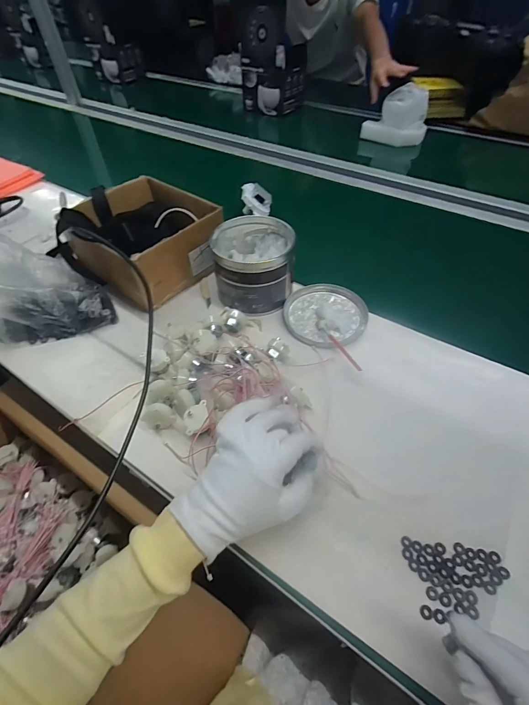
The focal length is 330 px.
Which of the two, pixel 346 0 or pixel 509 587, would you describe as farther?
pixel 346 0

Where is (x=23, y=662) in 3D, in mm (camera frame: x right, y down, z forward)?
(-175, 225, 242)

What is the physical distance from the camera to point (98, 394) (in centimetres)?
45.0

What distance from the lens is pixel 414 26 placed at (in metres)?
1.023

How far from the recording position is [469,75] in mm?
949

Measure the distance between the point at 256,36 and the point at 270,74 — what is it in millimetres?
97

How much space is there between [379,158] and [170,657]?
1.230 metres

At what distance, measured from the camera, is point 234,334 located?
0.509m

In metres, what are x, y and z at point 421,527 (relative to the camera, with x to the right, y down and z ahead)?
(0.159, 0.177, 0.338)

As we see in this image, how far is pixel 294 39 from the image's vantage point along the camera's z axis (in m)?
1.283

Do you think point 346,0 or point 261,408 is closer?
point 261,408

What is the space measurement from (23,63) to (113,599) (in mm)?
2329

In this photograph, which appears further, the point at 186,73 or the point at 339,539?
the point at 186,73

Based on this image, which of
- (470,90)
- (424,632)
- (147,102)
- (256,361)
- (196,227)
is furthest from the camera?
(147,102)

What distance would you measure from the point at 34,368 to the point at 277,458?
0.387m

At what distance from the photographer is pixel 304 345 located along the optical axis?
19.49 inches

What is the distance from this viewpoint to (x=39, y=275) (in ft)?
1.653

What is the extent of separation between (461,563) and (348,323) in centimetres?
32.1

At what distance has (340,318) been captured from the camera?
1.701 ft

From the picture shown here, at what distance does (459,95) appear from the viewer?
0.985 meters

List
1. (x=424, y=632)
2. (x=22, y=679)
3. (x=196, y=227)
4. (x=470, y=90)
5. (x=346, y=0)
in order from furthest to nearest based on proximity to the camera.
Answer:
(x=346, y=0) → (x=470, y=90) → (x=196, y=227) → (x=424, y=632) → (x=22, y=679)

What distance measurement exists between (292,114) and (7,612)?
143.6 centimetres

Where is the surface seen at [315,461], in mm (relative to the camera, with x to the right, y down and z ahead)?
(53, 113, 347)
